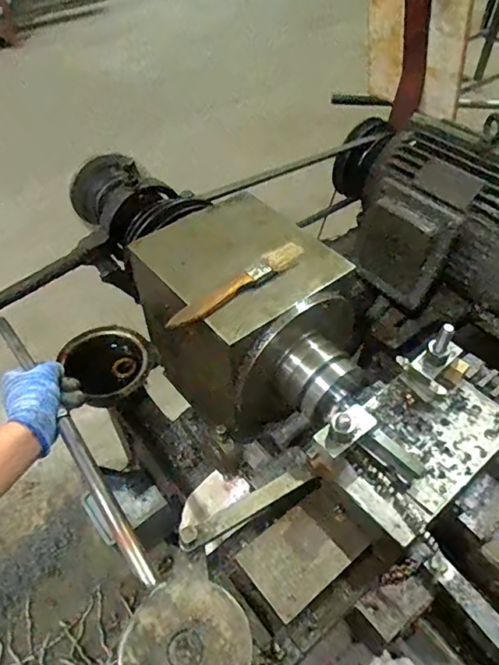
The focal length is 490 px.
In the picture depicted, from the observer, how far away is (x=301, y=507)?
0.456 m

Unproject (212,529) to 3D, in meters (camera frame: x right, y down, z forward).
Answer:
(-0.032, 0.172, 0.428)

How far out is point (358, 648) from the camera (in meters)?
0.490

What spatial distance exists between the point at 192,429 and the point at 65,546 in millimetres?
824

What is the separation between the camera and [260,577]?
41.8 centimetres

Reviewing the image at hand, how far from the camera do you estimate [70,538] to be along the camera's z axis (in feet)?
4.216

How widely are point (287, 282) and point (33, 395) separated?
297mm

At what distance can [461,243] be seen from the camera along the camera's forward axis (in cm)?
62.4

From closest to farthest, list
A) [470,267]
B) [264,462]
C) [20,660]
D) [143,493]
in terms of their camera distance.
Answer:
[264,462]
[470,267]
[143,493]
[20,660]

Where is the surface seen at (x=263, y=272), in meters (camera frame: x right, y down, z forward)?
(0.013, -0.055, 0.452)

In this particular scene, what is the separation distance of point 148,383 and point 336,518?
0.356m

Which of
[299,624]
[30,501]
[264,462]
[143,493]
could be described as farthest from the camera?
[30,501]

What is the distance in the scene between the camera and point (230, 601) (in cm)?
39.3

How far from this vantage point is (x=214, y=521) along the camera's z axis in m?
0.430

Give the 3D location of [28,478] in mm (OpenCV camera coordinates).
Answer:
(-626, 414, 1391)

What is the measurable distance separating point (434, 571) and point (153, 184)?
52.0 centimetres

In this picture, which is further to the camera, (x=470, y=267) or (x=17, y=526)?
(x=17, y=526)

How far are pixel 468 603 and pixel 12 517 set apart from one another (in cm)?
129.8

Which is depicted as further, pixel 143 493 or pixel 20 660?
pixel 20 660

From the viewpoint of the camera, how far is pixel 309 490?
18.25 inches

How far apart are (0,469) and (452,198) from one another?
0.597 meters

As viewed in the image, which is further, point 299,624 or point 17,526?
point 17,526

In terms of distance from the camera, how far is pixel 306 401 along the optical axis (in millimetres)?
443
